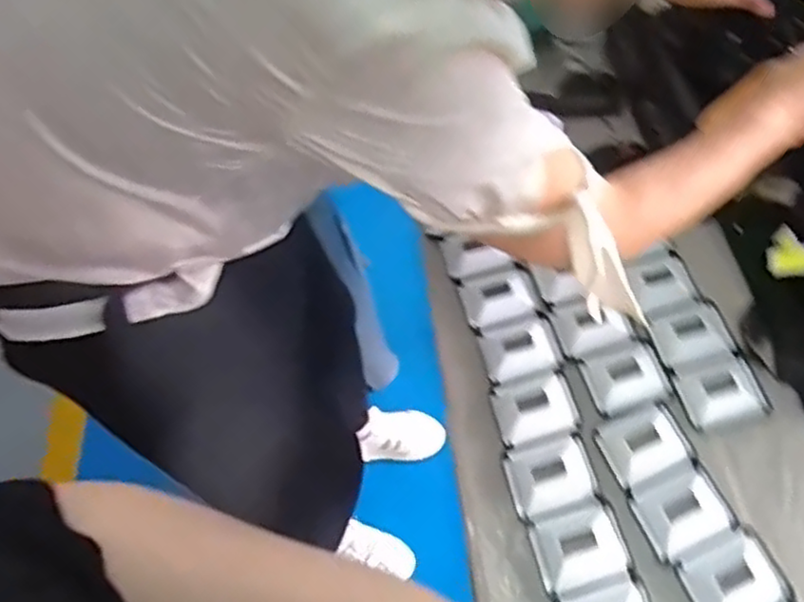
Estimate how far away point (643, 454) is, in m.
0.67
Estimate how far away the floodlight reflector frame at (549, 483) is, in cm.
66.5
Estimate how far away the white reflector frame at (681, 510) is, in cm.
62.7
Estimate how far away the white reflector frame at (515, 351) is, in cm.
73.0
